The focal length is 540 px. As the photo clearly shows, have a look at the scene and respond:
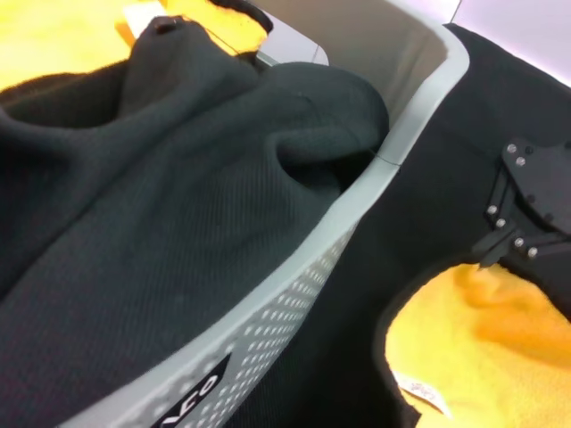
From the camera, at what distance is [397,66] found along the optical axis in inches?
10.54

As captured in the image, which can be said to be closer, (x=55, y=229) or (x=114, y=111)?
(x=55, y=229)

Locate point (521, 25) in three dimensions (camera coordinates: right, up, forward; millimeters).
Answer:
(356, 282, 808)

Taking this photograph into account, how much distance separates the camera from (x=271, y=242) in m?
0.149

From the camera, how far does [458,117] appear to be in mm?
652

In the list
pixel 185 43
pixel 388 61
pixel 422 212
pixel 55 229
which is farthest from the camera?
pixel 422 212

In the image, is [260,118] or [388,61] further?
[388,61]

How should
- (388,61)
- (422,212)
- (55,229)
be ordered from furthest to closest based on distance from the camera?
(422,212) > (388,61) > (55,229)

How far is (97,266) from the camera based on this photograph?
0.119 metres

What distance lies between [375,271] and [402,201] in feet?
0.336

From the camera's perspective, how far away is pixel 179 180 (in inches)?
5.92

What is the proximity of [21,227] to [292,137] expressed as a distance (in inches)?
3.23

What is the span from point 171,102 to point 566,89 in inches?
32.17

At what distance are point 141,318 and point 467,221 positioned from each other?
0.445 m

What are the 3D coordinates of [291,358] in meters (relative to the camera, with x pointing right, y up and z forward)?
(0.007, -0.090, 0.347)

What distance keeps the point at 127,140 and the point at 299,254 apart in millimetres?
59

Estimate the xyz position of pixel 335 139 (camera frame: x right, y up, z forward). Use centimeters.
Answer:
(1.9, 2.6, 18.7)

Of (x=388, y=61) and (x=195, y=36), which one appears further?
(x=388, y=61)

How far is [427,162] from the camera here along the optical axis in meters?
0.564

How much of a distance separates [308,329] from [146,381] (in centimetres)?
25.3

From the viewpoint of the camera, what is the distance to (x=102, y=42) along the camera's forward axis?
23.7cm

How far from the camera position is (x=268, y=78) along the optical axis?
0.630ft

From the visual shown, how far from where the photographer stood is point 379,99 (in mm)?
234
